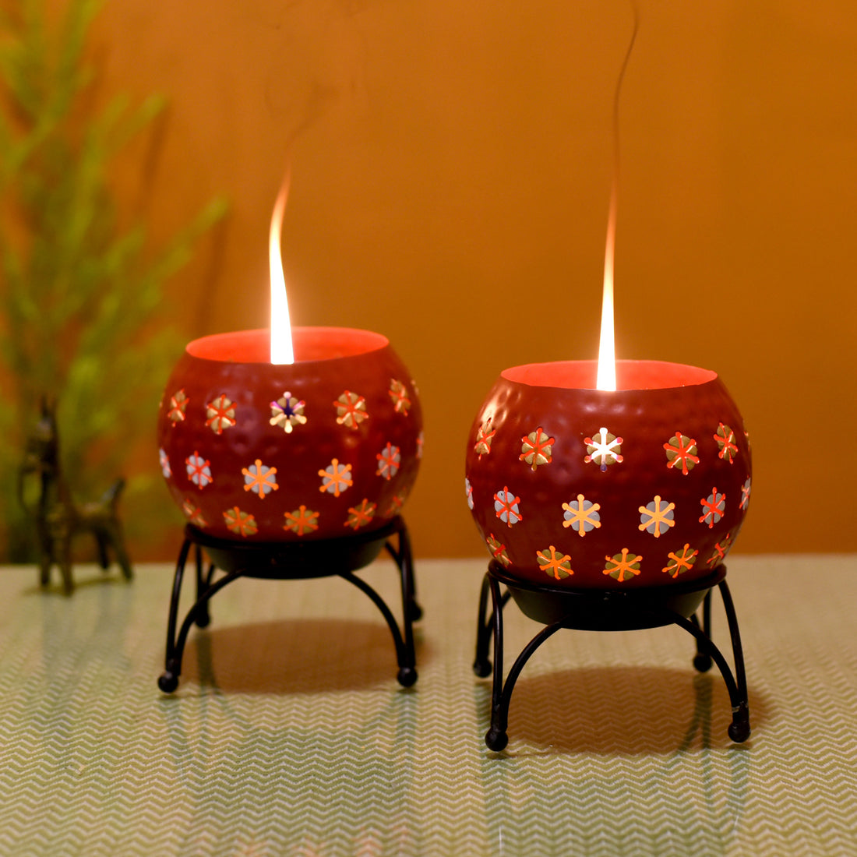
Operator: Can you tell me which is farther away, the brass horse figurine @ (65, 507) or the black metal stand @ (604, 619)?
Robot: brass horse figurine
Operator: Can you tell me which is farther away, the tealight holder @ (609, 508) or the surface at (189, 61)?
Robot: surface at (189, 61)
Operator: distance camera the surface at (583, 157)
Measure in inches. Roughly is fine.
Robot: 34
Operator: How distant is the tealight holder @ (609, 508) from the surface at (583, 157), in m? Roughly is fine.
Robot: 0.32
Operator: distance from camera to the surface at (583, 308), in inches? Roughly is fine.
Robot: 35
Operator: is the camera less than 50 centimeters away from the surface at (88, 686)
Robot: no
